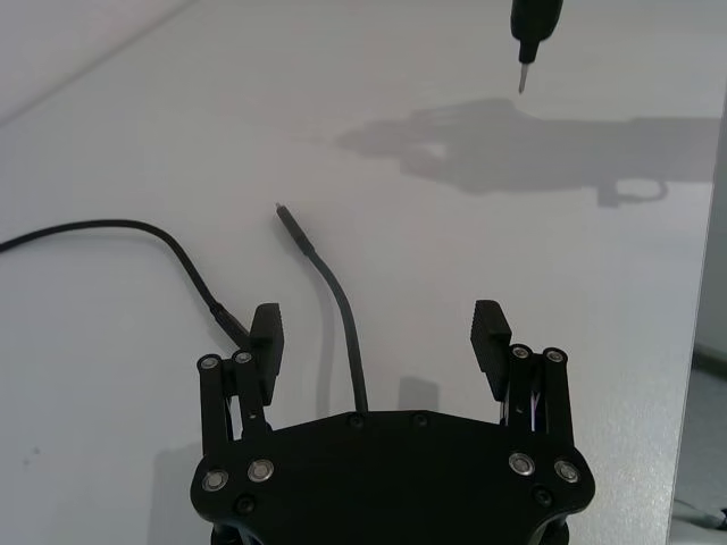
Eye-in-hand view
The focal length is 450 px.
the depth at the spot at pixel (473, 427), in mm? From the lens, the spot at pixel (473, 427) is about 110 mm away.
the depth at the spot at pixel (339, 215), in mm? From the lens, the spot at pixel (339, 215) is about 278 mm away.
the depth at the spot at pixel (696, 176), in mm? From the lens, the spot at pixel (696, 176) is about 261 mm away.
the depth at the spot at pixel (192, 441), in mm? From the lens, the spot at pixel (192, 441) is about 200 mm away.
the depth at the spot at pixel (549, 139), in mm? From the lens, the spot at pixel (549, 139) is about 300 mm away.
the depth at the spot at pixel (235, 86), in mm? From the lens, the spot at pixel (235, 86) is about 399 mm away.
